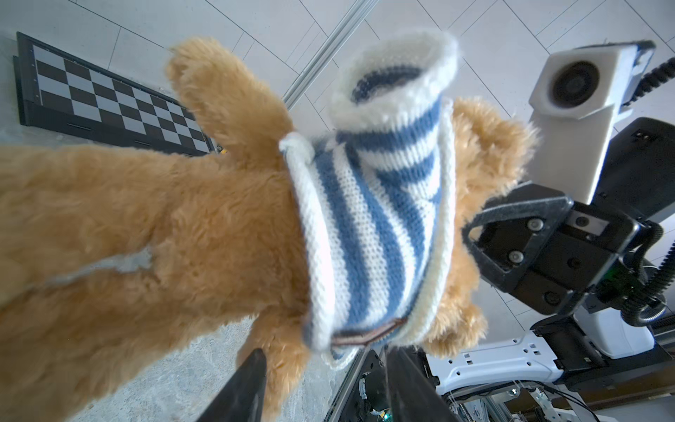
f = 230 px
The bare furry limb @ (226, 101) is out of line with the gripper, and to fix that it must be moved in the image to the right.
Toward the blue-and-white striped sweater @ (364, 219), the bare furry limb @ (226, 101) must move in the image in this vertical direction: down.
Side of the blue-and-white striped sweater @ (364, 219) the gripper is on (as seen in the image): left
